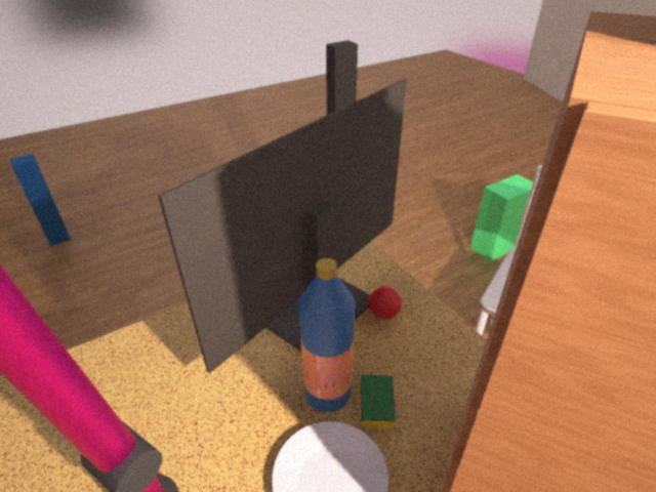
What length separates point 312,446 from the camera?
750 mm

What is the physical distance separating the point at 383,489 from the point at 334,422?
131 millimetres

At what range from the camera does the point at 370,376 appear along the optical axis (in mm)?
838

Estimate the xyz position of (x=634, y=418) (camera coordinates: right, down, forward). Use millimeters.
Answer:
(225, 126, 329)

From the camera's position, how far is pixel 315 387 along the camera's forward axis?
77.4 centimetres

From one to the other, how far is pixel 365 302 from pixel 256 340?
0.834 ft

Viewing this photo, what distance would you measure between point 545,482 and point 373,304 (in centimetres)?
55.5

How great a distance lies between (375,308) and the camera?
3.116 ft

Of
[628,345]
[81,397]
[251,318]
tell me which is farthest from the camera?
[251,318]

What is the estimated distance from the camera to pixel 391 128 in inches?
37.07

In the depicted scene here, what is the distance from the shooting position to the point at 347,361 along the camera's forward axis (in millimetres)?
746

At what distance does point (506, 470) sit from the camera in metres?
0.433

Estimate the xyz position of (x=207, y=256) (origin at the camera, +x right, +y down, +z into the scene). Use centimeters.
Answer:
(-17.8, 1.6, 66.6)

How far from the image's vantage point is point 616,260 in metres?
0.270

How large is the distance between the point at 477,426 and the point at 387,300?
527 millimetres

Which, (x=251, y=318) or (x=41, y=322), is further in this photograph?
(x=251, y=318)

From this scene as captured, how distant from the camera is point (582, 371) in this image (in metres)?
0.327

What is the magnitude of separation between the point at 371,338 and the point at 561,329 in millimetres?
647

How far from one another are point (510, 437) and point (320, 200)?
0.537 metres

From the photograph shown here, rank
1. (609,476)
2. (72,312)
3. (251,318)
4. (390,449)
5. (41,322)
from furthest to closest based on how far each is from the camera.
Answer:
1. (72,312)
2. (251,318)
3. (390,449)
4. (41,322)
5. (609,476)

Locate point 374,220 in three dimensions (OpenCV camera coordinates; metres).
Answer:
(0.109, -0.059, 1.049)

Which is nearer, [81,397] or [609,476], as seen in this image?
[609,476]

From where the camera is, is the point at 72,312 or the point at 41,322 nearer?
the point at 41,322
